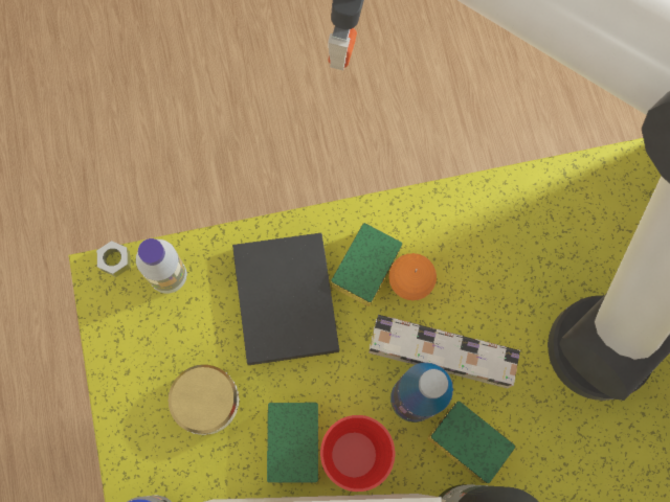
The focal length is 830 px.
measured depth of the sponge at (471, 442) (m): 1.02
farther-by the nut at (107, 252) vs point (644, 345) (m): 0.19
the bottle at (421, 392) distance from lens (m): 0.91
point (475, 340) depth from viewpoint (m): 1.05
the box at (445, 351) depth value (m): 1.04
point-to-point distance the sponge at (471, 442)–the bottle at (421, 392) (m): 0.15
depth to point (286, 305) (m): 1.07
